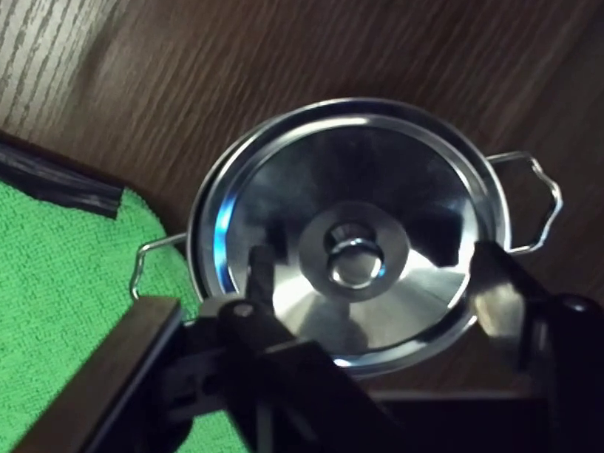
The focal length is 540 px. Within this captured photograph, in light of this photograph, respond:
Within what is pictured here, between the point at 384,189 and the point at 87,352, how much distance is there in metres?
0.143

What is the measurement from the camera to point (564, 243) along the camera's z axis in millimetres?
208

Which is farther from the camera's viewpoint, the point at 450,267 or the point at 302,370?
the point at 450,267

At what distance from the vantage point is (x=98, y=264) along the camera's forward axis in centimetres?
21.2

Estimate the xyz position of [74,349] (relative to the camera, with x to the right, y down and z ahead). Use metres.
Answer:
(-0.095, 0.051, 0.226)

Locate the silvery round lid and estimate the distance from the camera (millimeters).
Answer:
(361, 170), 171 millimeters

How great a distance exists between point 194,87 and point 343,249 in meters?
0.076

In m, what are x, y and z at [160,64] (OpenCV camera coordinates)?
(-0.049, -0.055, 0.183)

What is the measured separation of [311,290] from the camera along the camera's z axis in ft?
0.596

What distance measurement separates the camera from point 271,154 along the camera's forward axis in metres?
0.169

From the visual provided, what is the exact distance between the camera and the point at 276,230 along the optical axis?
177 mm

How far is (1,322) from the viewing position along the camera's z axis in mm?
221

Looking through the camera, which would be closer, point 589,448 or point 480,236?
point 589,448

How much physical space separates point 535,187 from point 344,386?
141 millimetres

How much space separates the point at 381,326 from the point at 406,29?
0.100 meters

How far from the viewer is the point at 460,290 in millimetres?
184

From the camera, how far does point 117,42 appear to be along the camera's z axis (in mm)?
180

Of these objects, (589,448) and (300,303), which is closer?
(589,448)
